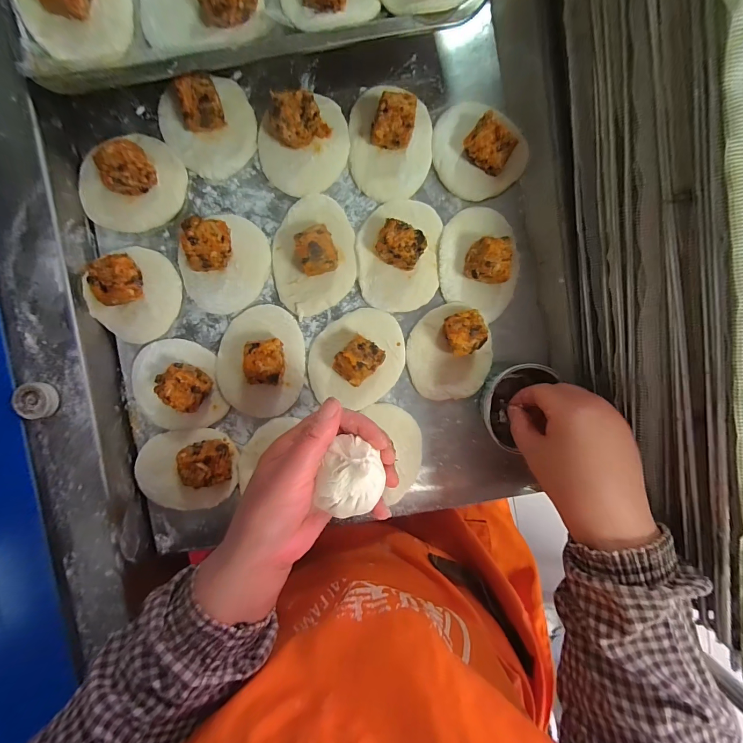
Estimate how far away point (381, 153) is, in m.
0.302
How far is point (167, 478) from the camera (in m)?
0.307
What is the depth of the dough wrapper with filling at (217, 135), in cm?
31.3
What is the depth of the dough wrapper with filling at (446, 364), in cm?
32.5
